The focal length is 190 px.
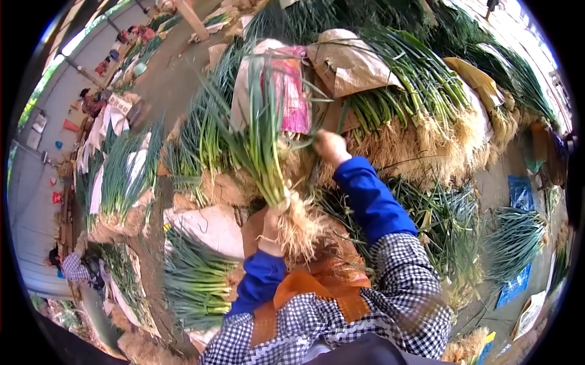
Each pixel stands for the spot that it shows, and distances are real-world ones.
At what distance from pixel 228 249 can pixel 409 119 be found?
3.412ft

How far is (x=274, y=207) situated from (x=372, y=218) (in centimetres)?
21.8

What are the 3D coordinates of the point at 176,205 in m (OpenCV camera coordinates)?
(-0.734, 0.126, 0.990)

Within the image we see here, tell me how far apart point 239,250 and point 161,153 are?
115.5 cm

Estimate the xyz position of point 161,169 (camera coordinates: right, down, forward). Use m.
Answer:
(-1.132, -0.133, 1.294)

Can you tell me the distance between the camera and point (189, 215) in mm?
1051

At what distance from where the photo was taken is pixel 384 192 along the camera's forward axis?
0.392m

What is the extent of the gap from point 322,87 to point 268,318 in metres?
0.740

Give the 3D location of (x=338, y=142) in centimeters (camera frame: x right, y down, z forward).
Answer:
(12.4, -12.1, 51.3)

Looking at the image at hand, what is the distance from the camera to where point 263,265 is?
0.394 m

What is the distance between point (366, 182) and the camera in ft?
1.385

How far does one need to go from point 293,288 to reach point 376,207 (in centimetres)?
25.4

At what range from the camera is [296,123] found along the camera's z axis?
0.590 m

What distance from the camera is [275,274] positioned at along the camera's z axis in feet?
1.266

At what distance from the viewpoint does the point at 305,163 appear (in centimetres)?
60.7

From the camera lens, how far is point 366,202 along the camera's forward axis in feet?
1.384

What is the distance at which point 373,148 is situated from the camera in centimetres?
52.9
